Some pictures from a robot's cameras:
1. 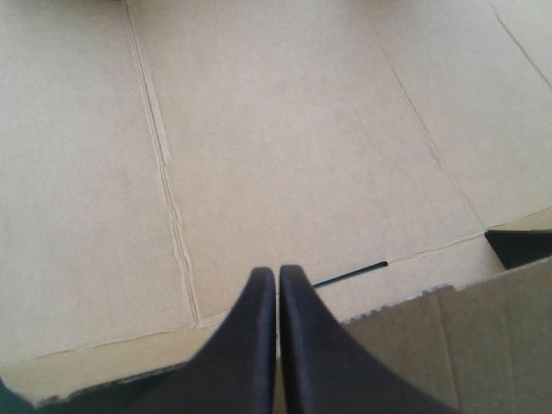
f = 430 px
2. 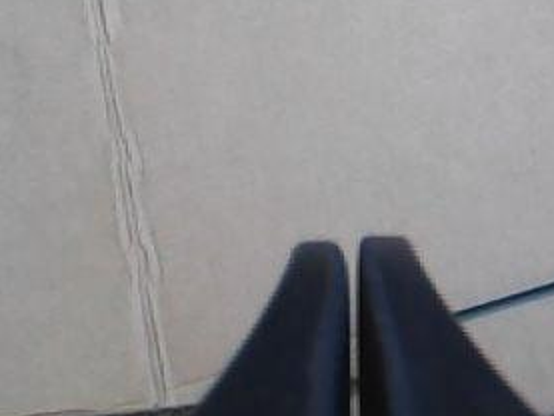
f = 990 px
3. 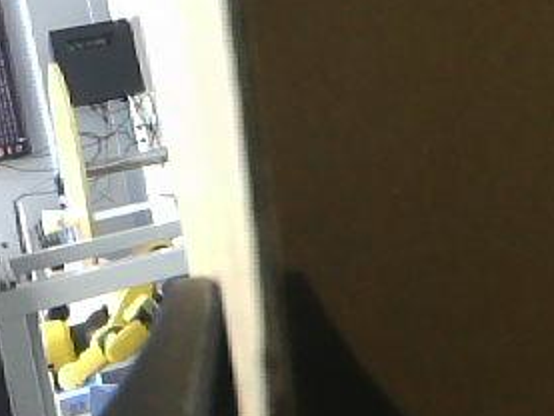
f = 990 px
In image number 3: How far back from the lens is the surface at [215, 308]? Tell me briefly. Estimated at 0.108 metres.
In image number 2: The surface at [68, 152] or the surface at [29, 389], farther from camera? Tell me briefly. The surface at [68, 152], by depth.
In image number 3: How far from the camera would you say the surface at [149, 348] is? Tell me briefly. I'd estimate 0.099 metres.
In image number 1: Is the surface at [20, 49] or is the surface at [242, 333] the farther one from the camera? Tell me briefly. Probably the surface at [20, 49].
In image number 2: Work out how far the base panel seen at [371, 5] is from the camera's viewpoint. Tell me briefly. 0.300 metres, roughly.
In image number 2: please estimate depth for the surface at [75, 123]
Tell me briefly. 0.292 metres.
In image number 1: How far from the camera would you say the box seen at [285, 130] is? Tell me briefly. 0.320 metres from the camera.
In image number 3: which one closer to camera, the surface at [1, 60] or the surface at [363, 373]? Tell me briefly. The surface at [363, 373], I think.
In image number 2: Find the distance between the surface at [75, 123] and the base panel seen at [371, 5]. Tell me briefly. approx 0.096 metres
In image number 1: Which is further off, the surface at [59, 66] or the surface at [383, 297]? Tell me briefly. Farther: the surface at [59, 66]
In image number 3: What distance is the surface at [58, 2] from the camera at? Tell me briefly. Maybe 4.115 metres.
